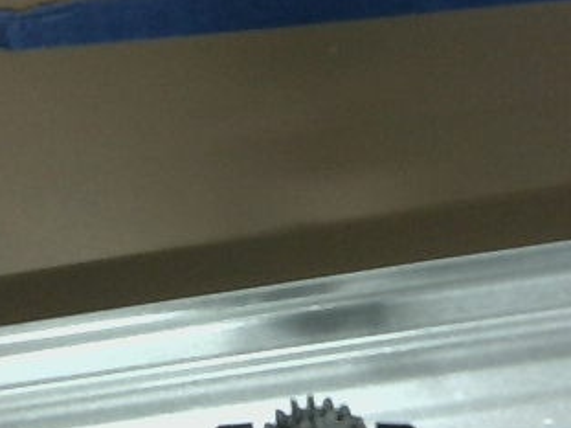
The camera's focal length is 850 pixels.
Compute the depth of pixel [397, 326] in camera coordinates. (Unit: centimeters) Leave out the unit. 18
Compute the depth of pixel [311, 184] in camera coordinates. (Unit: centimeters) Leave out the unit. 18
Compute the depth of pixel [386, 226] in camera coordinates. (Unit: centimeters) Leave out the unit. 18
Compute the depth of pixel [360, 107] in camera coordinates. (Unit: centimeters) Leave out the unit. 18
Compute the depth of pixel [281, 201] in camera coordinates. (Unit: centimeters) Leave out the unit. 18
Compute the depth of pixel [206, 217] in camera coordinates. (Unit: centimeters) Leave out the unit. 18
